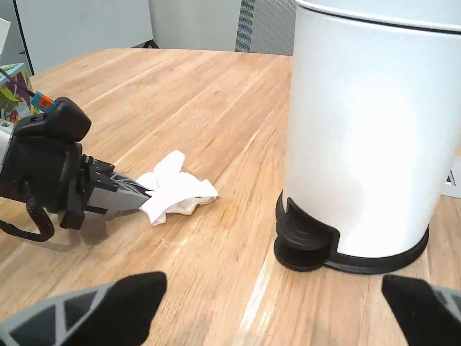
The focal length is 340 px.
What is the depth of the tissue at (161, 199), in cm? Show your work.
Physical size: about 7.3 cm
Endpoints: (145, 213), (193, 175)
Apparent size = sqrt((193 - 145)^2 + (213 - 175)^2) = 61 px
Distance from the camera = focal length * physical size / apparent size = 340 * 7.3 / 61 = 40.7 cm
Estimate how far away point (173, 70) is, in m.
0.84
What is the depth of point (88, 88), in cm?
73.6
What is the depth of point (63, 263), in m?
0.33
